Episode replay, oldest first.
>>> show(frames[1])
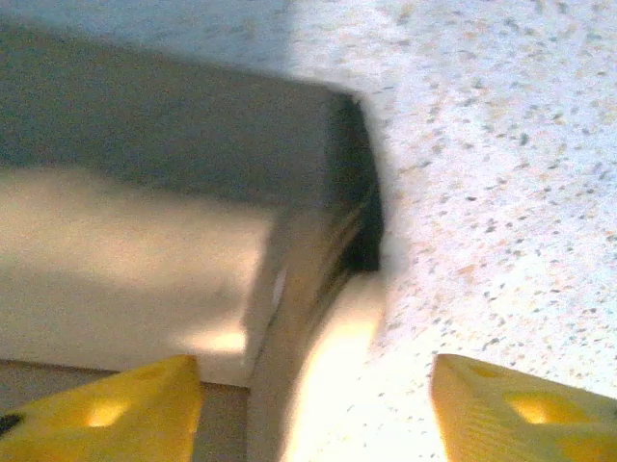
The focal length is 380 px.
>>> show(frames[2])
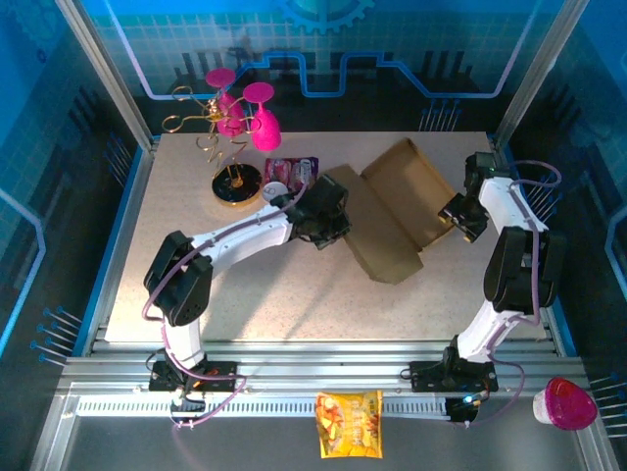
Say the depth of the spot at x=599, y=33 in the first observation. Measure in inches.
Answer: The depth is 5.1 in.
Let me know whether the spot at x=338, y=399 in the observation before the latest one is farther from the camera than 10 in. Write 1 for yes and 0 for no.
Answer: 0
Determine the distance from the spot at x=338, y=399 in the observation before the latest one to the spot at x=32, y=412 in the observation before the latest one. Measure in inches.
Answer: I'd say 5.8 in.
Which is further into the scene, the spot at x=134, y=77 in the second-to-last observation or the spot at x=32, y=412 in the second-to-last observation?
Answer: The spot at x=134, y=77 in the second-to-last observation.
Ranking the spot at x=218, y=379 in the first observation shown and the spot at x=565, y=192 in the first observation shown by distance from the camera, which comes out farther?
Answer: I think the spot at x=218, y=379 in the first observation shown.
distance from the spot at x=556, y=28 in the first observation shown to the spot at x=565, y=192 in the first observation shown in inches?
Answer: 2.4 in
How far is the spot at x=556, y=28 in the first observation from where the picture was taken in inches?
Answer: Maybe 5.1 in.
